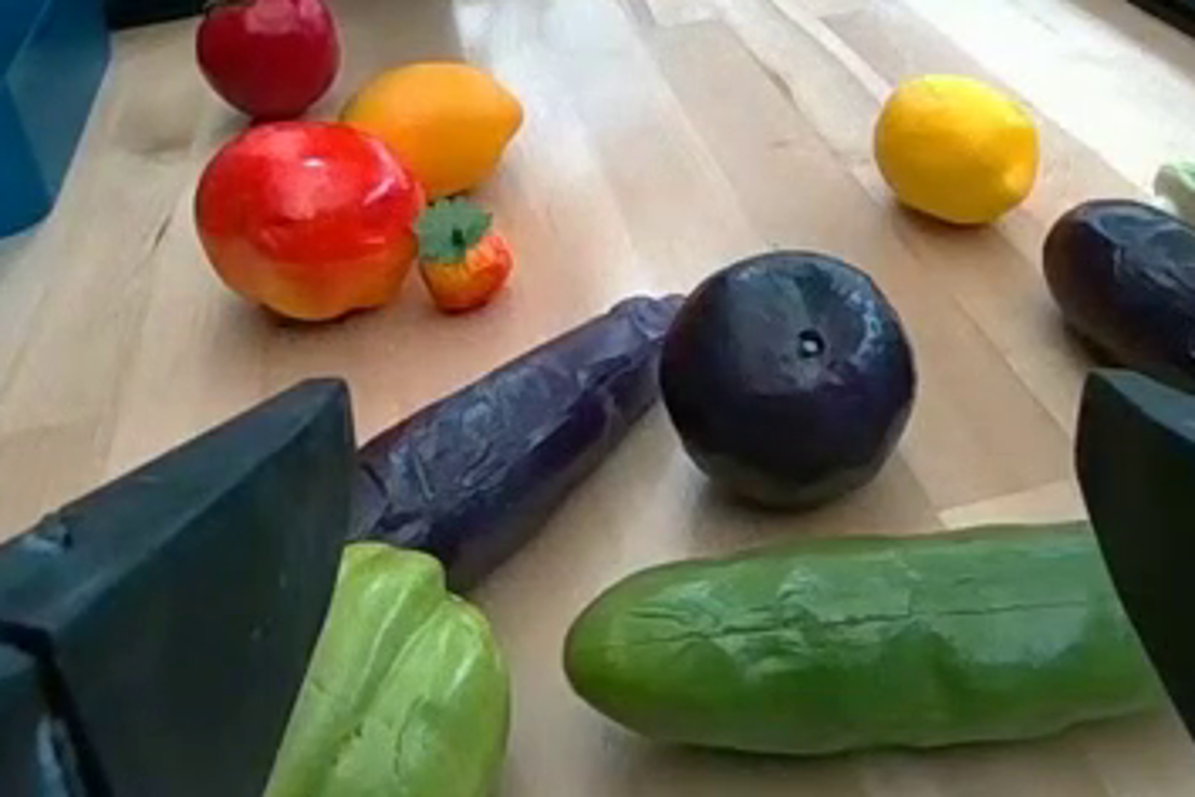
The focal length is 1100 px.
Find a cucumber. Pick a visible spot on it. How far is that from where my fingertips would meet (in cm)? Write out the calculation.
Where the fingertips would meet: pixel (702, 436), depth ≈ 10.9 cm
Cucumber: pixel (852, 633), depth ≈ 22.0 cm
Forward = object depth − fingertip depth = 22.0 − 10.9 = 11.1 cm
Right of the fingertips ≈ 4.1 cm
Down from the fingertips ≈ 5.9 cm
Total distance = √(forward² + right² + down²) = √(11.1² + 4.1² + 5.9²) = 13.2 cm
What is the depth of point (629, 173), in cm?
45.9
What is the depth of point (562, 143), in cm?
49.0
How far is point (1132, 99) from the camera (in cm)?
46.4
